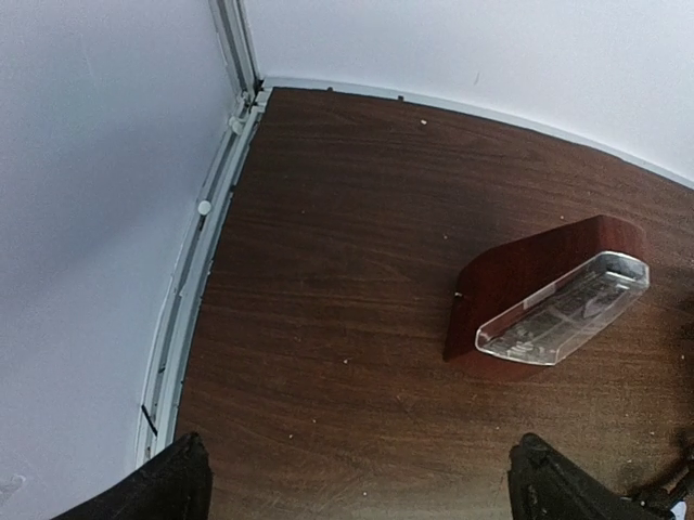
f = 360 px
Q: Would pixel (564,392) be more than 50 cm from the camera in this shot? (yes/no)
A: No.
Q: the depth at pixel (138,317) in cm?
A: 32.7 cm.
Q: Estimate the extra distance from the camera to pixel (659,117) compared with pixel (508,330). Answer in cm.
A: 12.9 cm.
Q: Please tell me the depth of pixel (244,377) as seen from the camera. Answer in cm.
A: 32.0 cm.
